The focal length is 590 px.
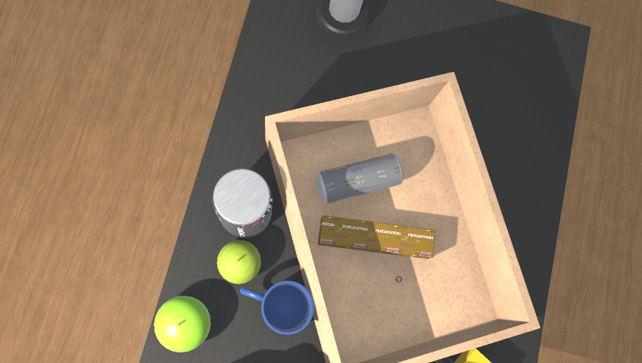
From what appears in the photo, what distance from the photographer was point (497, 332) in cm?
83.2

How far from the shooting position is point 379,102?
3.009ft

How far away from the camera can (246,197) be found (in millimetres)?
817

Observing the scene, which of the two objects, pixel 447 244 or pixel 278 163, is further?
pixel 447 244

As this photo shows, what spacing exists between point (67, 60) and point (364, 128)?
136.3cm

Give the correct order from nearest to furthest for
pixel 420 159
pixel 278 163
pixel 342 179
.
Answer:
1. pixel 278 163
2. pixel 342 179
3. pixel 420 159

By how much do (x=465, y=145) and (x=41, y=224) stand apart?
4.770 feet

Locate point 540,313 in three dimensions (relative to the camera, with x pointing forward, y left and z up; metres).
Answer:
(0.965, -0.359, -0.217)

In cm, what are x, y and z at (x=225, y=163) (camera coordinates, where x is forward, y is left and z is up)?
(96.9, 15.6, 2.9)

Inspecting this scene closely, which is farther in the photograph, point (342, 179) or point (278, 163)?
point (342, 179)

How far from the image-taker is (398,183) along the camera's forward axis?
95.0 cm

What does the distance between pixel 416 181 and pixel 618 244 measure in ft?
4.383

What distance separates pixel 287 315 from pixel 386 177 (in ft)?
0.881

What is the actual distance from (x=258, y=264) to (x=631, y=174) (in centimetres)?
166.0

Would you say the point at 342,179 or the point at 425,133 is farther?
the point at 425,133

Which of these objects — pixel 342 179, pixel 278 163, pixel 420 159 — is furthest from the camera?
pixel 420 159

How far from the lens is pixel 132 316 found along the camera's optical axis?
181.0cm

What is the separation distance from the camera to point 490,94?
3.403ft

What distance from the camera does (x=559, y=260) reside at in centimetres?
196.9

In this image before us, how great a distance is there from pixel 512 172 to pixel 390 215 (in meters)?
0.229

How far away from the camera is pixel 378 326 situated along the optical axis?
0.935 m

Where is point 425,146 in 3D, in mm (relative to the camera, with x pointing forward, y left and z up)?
(1003, -177, 60)

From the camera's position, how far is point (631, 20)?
7.161 feet
